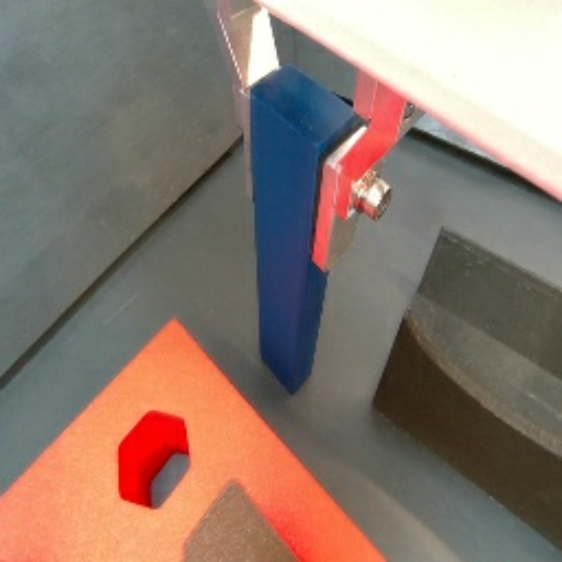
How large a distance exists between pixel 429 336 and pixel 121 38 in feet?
0.985

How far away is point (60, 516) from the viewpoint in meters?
0.149

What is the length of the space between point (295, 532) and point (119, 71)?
0.287 m

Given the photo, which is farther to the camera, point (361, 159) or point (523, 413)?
point (523, 413)

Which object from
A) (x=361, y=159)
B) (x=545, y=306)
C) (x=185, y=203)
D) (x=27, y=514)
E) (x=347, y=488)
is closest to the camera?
(x=361, y=159)

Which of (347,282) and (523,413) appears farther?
(347,282)

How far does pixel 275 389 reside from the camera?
0.229 metres

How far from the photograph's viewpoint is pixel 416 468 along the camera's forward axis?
0.202m

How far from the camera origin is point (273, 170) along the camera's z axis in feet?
0.466

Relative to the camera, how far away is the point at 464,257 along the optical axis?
0.784 feet

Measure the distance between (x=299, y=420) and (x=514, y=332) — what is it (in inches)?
5.95

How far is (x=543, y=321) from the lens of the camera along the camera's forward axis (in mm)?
221

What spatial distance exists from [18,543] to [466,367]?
0.252 meters

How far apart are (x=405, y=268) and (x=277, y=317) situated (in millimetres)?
132

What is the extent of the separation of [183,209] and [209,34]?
0.136m

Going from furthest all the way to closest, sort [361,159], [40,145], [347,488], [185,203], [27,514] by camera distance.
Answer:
[185,203], [40,145], [347,488], [27,514], [361,159]

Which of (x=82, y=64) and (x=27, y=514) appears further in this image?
(x=82, y=64)

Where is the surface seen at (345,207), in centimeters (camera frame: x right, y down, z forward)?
(2.6, -2.1, 12.8)

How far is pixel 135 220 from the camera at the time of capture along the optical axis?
0.937 feet

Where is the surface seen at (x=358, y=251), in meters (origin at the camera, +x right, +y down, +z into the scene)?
(0.070, -0.020, 0.285)

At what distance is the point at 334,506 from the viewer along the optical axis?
5.81 inches

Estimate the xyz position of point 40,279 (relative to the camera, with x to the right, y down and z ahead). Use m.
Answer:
(-0.168, -0.002, 0.244)

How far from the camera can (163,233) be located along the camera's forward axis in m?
0.299
